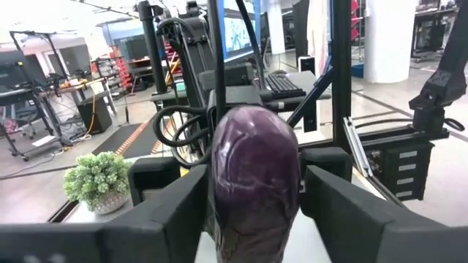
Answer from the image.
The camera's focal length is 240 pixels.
- What's the fingertip-to-target distance if the target is the glossy purple eggplant?
(1) 26 mm
(2) 41 mm
- 1
